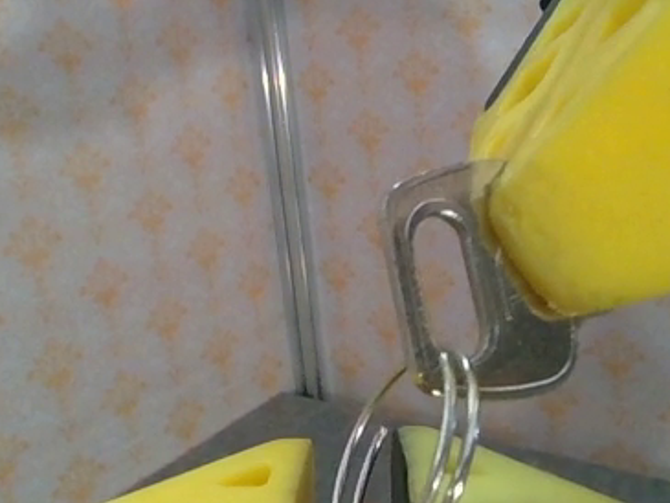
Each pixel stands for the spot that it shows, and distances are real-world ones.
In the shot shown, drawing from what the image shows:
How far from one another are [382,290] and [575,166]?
848 mm

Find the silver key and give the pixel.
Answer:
[472,300]

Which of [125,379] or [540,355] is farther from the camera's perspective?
[125,379]

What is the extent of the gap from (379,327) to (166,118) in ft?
1.222

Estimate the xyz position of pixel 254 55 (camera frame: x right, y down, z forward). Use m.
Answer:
(-0.102, -0.248, 0.899)

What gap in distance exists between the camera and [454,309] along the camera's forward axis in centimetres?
86.2

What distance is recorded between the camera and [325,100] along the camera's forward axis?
2.921 feet

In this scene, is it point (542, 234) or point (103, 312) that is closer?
point (542, 234)

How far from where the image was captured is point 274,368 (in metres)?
0.977

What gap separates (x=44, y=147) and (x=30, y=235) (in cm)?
8.6

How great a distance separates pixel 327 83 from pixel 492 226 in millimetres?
831

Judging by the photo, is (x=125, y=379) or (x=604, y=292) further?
(x=125, y=379)

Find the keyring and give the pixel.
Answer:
(424,447)

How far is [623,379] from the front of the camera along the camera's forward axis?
0.759 meters

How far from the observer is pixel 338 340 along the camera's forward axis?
3.226 feet

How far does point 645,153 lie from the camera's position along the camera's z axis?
0.226ft

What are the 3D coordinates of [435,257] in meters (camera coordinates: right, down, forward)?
(0.120, 0.007, 0.859)

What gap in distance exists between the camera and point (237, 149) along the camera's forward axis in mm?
893

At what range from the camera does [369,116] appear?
0.859 metres
